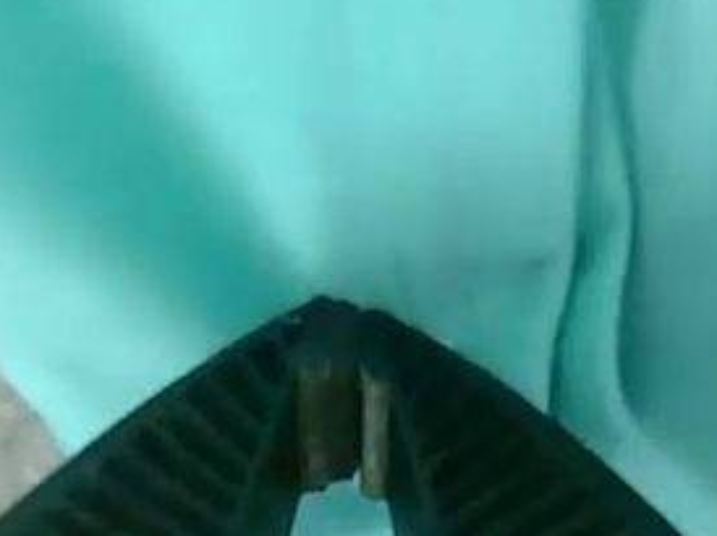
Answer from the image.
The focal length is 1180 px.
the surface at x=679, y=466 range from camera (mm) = 146
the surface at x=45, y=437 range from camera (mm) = 138
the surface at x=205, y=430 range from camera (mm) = 110
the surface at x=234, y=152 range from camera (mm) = 127
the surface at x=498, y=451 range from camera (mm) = 107
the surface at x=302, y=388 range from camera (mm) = 119
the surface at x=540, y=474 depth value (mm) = 103
